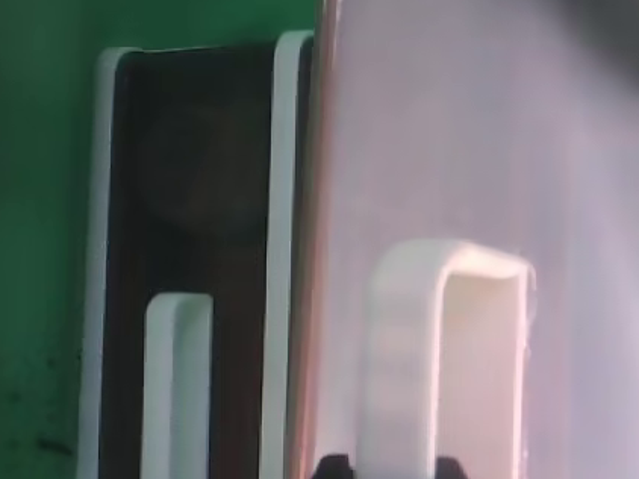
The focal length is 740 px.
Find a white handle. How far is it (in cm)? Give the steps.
Pixel: (179, 317)
Endpoints: (142, 417), (207, 419)
Span in pixels = √((207 - 142)² + (419 - 417)²) = 65 px
True span ≈ 2.4 cm
Depth = focal length · true span / span in pixels = 740 · 2.4 / 65 = 27.3 cm
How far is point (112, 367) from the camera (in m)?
0.291
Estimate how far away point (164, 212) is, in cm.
29.1
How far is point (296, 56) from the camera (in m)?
0.277
